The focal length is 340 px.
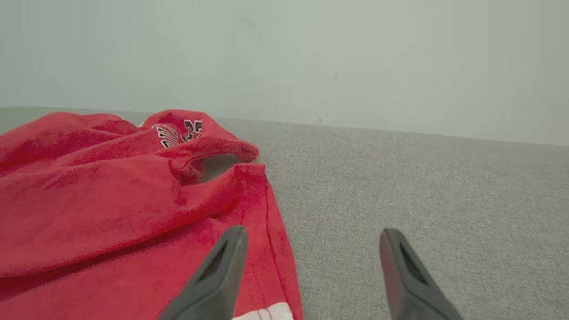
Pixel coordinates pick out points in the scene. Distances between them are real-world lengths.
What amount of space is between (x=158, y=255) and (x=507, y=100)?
60.7 centimetres

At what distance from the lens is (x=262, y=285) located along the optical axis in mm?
181

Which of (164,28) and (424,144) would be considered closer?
(424,144)

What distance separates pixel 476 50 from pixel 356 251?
49.2cm

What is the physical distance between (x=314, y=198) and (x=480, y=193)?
134mm

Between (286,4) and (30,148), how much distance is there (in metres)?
0.463

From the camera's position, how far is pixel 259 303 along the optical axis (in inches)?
6.72

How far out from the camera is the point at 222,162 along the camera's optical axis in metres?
0.294

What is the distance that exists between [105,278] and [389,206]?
186 mm

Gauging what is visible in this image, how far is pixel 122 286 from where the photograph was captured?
182 millimetres

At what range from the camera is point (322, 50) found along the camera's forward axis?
61.4 cm

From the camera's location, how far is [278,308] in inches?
6.44

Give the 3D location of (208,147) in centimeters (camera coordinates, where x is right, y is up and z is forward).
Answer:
(-5.8, 0.9, 26.5)

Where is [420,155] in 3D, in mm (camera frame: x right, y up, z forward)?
(133, 4, 327)

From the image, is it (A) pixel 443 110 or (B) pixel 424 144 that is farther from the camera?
(A) pixel 443 110

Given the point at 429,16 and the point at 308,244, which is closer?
the point at 308,244

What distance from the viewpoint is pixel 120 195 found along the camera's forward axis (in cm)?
20.3

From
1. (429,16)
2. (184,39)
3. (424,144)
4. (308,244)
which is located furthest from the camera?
(184,39)

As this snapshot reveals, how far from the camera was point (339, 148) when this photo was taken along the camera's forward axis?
339 mm

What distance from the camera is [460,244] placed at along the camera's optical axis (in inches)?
8.20

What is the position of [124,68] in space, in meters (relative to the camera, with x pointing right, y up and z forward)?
(-0.326, 0.185, 0.742)

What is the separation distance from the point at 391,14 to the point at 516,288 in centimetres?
48.9

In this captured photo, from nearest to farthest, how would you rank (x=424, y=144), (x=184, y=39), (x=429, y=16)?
1. (x=424, y=144)
2. (x=429, y=16)
3. (x=184, y=39)
